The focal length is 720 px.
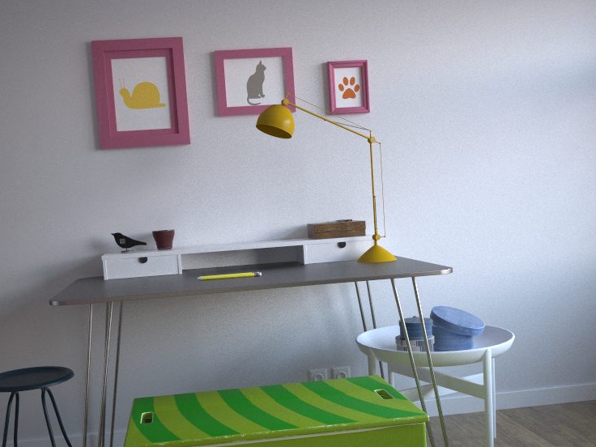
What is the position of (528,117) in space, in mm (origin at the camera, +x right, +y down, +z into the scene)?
(1021, -466, 3296)

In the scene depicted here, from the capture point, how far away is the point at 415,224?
322 cm

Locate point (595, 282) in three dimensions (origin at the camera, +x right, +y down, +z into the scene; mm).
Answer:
(1363, 273, 3370)

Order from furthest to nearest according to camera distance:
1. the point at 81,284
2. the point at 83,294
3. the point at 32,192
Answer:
the point at 32,192 → the point at 81,284 → the point at 83,294

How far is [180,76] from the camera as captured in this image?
118 inches

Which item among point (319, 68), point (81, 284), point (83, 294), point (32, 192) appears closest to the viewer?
point (83, 294)

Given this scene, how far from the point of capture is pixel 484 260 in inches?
129

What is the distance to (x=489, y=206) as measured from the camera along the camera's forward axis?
10.7 ft

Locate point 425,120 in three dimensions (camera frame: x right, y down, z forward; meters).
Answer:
(0.56, -0.45, 3.21)

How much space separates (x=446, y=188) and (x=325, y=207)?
0.55 m

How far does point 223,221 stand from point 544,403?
1699 millimetres

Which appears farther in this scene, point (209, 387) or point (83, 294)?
point (209, 387)

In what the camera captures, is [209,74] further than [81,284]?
Yes

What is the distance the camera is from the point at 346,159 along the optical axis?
3.16m

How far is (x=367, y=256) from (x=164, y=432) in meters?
1.24

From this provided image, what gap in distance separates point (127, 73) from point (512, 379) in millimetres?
2179

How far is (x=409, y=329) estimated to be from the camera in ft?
8.66

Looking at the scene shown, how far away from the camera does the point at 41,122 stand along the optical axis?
2.93 metres

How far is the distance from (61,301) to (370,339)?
4.25 ft

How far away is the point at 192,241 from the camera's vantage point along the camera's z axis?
10.0 ft

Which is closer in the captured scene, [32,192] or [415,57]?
[32,192]

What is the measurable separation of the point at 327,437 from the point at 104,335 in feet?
4.72

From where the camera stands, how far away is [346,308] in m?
3.17
